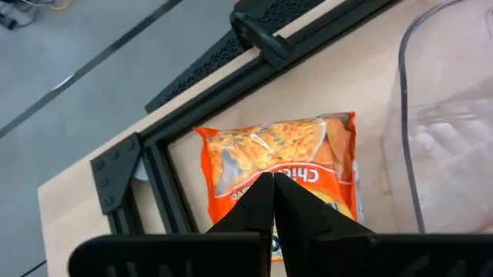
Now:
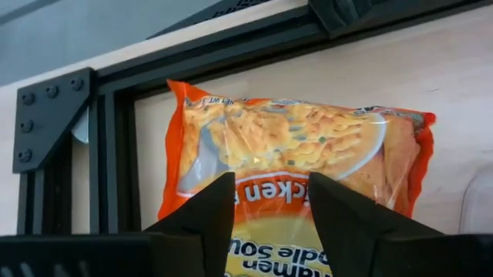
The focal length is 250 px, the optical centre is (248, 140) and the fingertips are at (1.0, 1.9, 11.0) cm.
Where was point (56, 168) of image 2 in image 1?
[128, 204]
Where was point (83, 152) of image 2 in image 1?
[143, 189]
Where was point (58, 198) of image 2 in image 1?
[135, 226]
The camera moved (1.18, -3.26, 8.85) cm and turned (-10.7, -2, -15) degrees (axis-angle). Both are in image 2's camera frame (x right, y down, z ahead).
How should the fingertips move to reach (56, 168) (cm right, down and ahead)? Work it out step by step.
Same point in image 1: (128, 204)
Lens distortion: small
With the camera's turn undone = (128, 204) rotated by (10.7, 2, 15) degrees = (135, 125)
Disparity in x = 135 − 56 = 79 px
Pixels from centre = 135 − 248 = -113 px
Depth = (focal length × move right − pixels from centre × move ahead) / disparity = (250 × 1.18 − (-113) × 8.85) / 79 = (295 − (-1000.05)) / 79 = 1295.05 / 79 = 16.4 cm
Right of the camera = (x − centre x) × depth / focal length = (56 − 248) × 16.4 / 250 = -12.6 cm
Down from the camera = (y − centre y) × depth / focal length = (168 − 140) × 16.4 / 250 = 1.8 cm
Offset = (right, down, depth) − fingertips = (-12.6, 1.8, 16.4) − (1.0, 1.9, 11.0) = (-13.6, -0.1, 5.4) cm
Between the fingers? no
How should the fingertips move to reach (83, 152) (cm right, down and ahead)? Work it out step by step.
Same point in image 1: (143, 189)
Lens distortion: small
With the camera's turn undone = (143, 189) rotated by (10.7, 2, 15) degrees = (151, 115)
Disparity in x = 151 − 83 = 68 px
Pixels from centre = 151 − 248 = -97 px
Depth = (focal length × move right − pixels from centre × move ahead) / disparity = (250 × 1.18 − (-97) × 8.85) / 68 = (295 − (-858.45)) / 68 = 1153.45 / 68 = 17.0 cm
Right of the camera = (x − centre x) × depth / focal length = (83 − 248) × 17.0 / 250 = -11.2 cm
Down from the camera = (y − centre y) × depth / focal length = (152 − 140) × 17.0 / 250 = 0.8 cm
Offset = (right, down, depth) − fingertips = (-11.2, 0.8, 17.0) − (1.0, 1.9, 11.0) = (-12.2, -1.1, 6.0) cm
Between the fingers? no
